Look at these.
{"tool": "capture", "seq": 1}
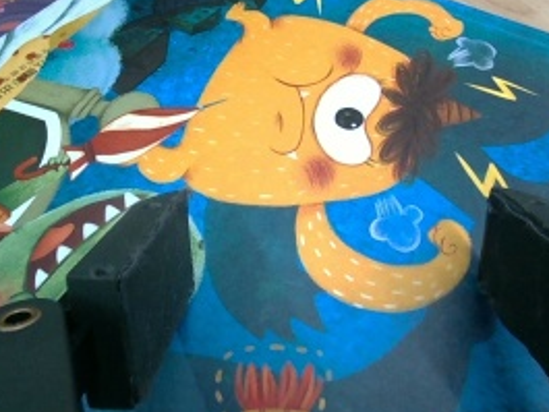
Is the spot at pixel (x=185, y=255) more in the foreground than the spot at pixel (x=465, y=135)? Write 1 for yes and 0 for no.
1

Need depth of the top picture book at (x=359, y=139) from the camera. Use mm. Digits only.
127

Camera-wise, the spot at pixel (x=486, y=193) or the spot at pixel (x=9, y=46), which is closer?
spot at pixel (x=486, y=193)

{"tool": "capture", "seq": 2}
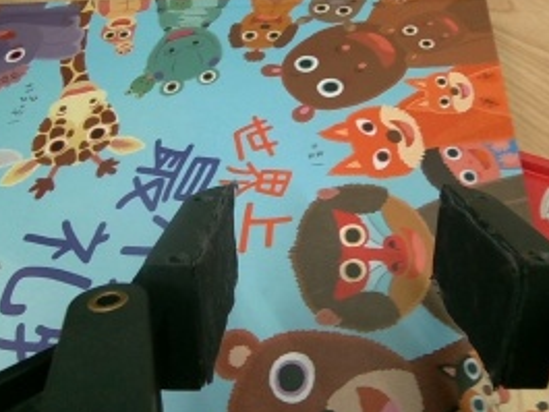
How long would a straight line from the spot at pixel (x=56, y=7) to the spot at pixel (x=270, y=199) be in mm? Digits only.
155

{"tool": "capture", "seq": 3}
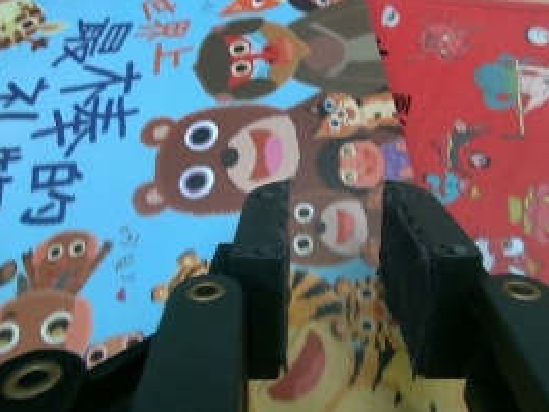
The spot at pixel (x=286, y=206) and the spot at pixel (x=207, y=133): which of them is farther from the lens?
spot at pixel (x=207, y=133)

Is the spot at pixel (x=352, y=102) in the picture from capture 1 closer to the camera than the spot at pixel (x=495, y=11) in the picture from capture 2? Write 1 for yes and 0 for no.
1

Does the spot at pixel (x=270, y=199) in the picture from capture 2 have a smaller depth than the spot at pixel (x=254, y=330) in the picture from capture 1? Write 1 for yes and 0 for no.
0

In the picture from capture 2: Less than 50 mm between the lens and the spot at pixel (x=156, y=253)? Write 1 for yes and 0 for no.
0

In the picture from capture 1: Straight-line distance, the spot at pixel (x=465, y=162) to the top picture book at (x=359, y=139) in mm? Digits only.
30

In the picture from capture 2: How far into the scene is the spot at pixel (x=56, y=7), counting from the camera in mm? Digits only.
214

